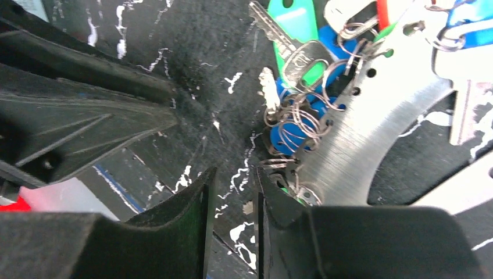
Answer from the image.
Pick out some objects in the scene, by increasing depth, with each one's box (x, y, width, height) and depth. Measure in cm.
- silver key: [434, 19, 59, 63]; 9.5 cm
- metal key ring: [425, 36, 41, 16]; 9.5 cm
- green key tag: [373, 22, 24, 36]; 10.2 cm
- silver key: [449, 80, 35, 65]; 10.9 cm
- curved metal plate: [287, 1, 165, 204]; 11.0 cm
- silver key: [412, 151, 81, 63]; 11.6 cm
- green key tag: [267, 0, 57, 86]; 11.9 cm
- silver key: [249, 1, 85, 91]; 12.4 cm
- blue key tag: [270, 97, 67, 59]; 14.6 cm
- metal key ring: [263, 109, 14, 18]; 15.4 cm

